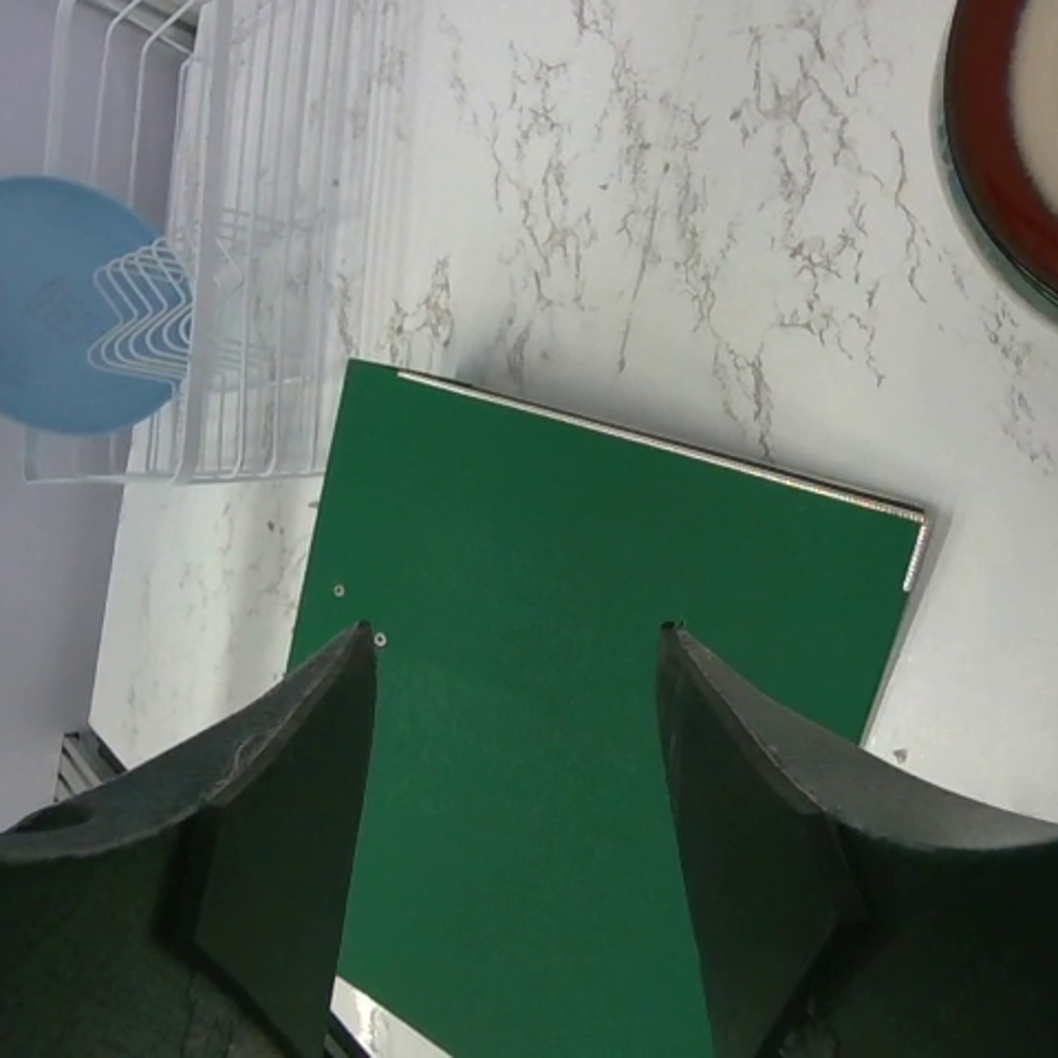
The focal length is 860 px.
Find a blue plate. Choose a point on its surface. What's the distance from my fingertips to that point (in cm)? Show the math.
Where the fingertips would meet: at (513, 651), depth ≈ 14.9 cm
Blue plate: at (12, 254), depth ≈ 63.9 cm
Forward = object depth - fingertip depth = 63.9 - 14.9 = 49.0 cm
Right of the fingertips ≈ -38.2 cm
Down from the fingertips ≈ -22.8 cm
Straight-line distance = √(forward² + right² + down²) = √(49.0² + (-38.2)² + (-22.8)²) = 66.2 cm
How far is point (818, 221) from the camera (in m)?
0.35
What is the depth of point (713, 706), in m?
0.11
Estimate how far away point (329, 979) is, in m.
0.11
